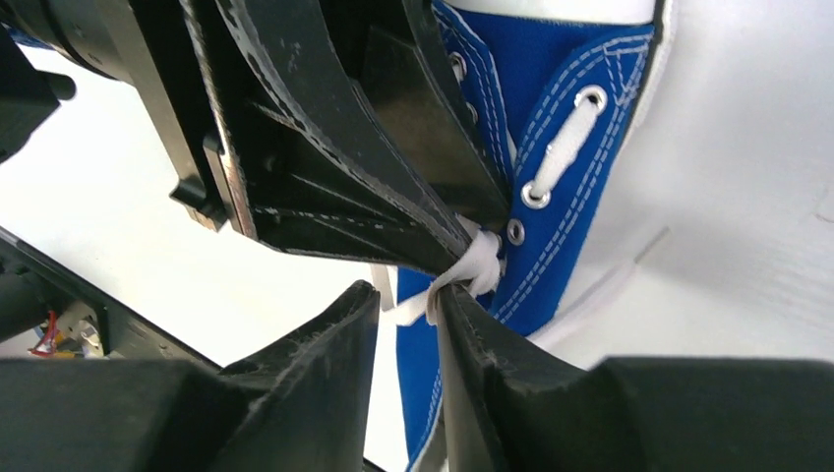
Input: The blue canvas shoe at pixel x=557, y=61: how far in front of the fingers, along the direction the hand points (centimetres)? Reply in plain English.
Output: That'd be 4.4 cm.
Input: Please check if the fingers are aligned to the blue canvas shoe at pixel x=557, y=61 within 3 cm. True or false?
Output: false
